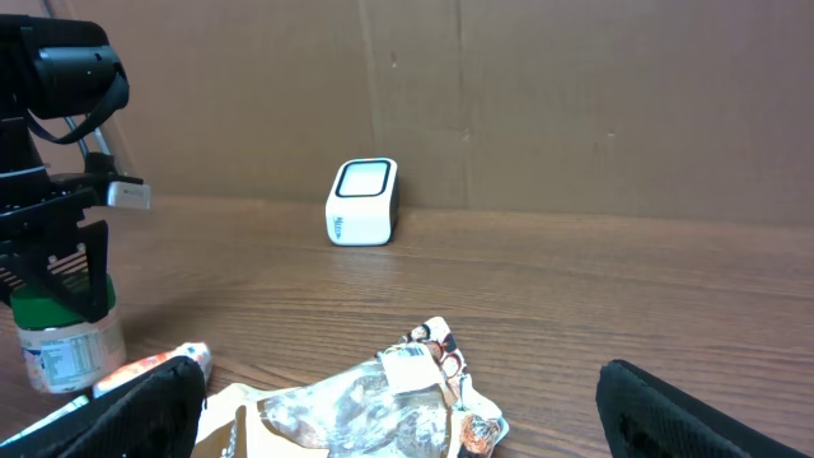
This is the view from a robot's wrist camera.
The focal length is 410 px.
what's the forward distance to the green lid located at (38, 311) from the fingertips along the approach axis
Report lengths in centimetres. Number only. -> 17.8
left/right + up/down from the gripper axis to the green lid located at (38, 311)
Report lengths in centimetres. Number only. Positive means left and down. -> +27.4, +11.3
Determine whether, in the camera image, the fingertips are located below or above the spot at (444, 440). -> above
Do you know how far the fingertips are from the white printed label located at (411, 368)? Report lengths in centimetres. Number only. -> 22.6
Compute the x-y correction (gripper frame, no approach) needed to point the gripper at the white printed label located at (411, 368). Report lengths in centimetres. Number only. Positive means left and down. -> -0.5, +15.3
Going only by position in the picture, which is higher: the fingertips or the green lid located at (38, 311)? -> the green lid located at (38, 311)
